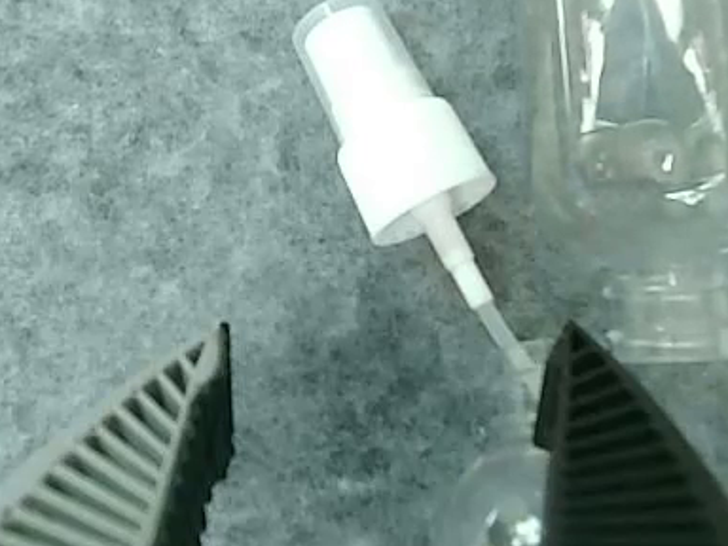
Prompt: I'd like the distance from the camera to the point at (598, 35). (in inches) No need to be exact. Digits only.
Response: 6

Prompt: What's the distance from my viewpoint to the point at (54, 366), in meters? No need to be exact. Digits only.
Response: 0.15

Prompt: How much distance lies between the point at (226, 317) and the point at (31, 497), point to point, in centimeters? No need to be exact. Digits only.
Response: 6

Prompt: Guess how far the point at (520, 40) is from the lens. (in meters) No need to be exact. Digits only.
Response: 0.17

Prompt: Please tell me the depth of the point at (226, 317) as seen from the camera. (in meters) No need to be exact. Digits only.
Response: 0.15

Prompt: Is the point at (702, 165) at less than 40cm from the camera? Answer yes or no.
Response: Yes.

